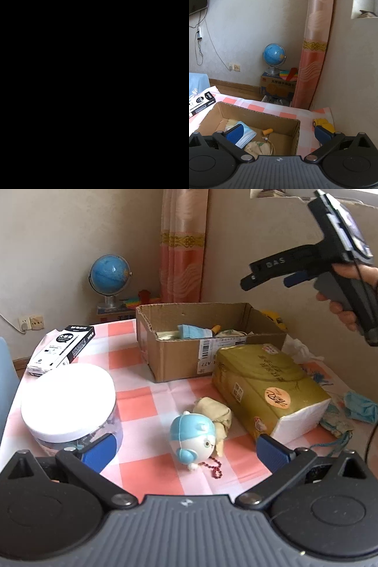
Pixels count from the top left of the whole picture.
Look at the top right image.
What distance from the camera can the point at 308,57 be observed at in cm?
63.9

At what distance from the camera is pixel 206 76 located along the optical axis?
70.8 cm

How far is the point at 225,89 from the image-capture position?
1348 millimetres

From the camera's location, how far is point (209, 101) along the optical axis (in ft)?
1.112

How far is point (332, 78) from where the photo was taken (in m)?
0.464

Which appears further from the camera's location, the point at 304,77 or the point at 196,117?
the point at 304,77

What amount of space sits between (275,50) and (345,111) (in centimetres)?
76.2

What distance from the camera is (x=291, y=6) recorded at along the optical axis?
0.783m

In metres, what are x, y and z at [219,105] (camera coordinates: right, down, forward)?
(-0.178, 0.030, 0.271)

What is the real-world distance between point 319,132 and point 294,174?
7.6 centimetres

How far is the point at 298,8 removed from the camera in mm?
788

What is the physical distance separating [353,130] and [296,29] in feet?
3.233

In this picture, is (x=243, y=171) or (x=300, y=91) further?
(x=300, y=91)

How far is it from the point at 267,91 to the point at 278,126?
0.791m

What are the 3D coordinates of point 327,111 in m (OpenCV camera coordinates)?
(0.172, 0.065, 0.408)

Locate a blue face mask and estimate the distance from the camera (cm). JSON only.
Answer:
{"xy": [248, 134], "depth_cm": 23.8}

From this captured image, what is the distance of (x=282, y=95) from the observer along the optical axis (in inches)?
40.66

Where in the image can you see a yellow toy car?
(324, 124)

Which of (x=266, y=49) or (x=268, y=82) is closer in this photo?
(x=266, y=49)

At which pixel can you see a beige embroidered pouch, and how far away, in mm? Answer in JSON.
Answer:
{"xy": [258, 148], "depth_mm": 213}
